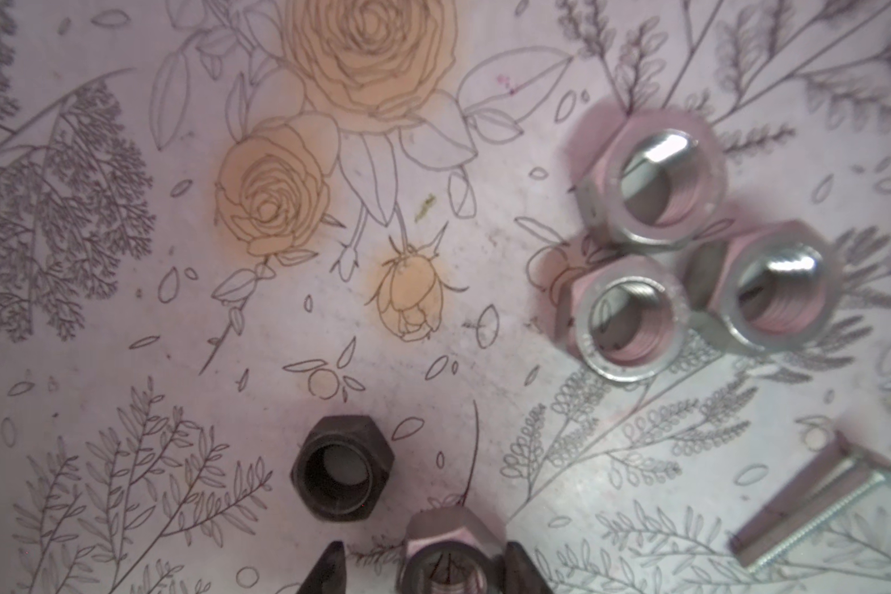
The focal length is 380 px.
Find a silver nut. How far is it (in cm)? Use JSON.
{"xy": [651, 191], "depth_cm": 8.2}
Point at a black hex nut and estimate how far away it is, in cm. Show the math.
Pixel: (341, 471)
Endpoints: (301, 448), (384, 486)
Span in pixels = sqrt((384 - 301)^2 + (486 - 448)^2) = 91 px
True span ≈ 2.0 cm
Distance = focal length * true span / span in pixels = 380 * 2.0 / 91 = 8.4 cm
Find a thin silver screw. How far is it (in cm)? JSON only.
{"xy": [852, 471], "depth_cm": 8.5}
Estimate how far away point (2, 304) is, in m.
0.091
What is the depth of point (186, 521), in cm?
9.7
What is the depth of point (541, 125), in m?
0.081
